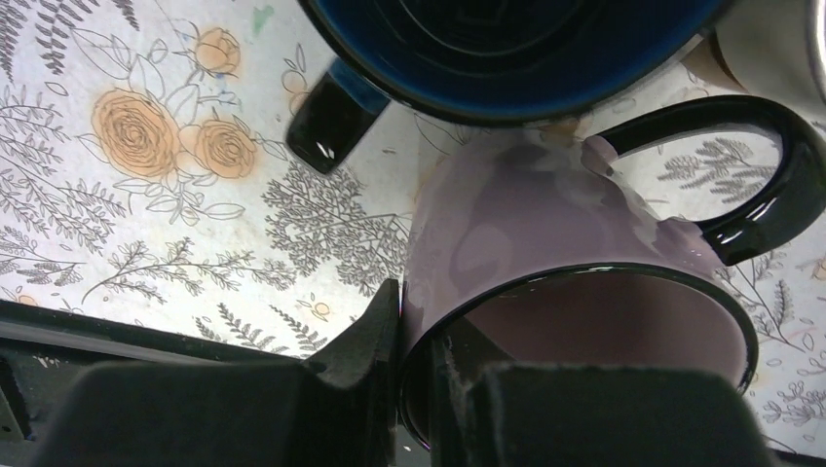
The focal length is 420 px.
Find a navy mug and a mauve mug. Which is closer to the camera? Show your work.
Navy mug: at (489, 62), depth ≈ 14.7 cm
Mauve mug: at (514, 265), depth ≈ 8.9 cm
Comparison: 8.9 < 14.7
Closer: mauve mug
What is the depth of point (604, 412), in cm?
3.2
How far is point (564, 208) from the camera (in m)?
0.099
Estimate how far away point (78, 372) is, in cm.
26.2
